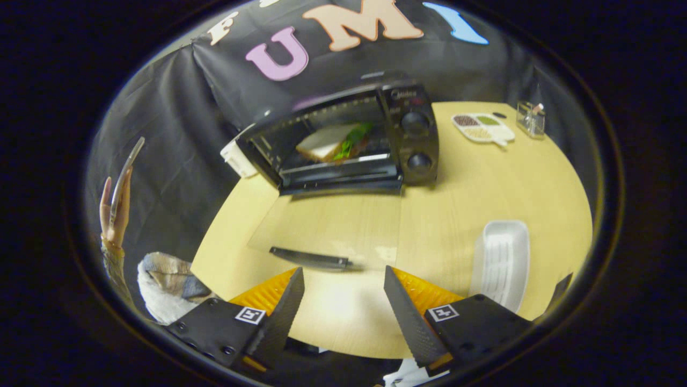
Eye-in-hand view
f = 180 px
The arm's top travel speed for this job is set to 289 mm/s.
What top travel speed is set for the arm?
289 mm/s

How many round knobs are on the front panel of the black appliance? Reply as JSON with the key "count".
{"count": 2}

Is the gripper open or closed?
The gripper is open.

Are the camera and the toaster oven at (343, 140) more than 12 centimetres apart?
Yes.

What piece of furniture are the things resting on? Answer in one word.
Table

Estimate the distance between the camera and the table at (440, 215). Roughly is fine. Don't use digits.
Twenty-five centimetres.

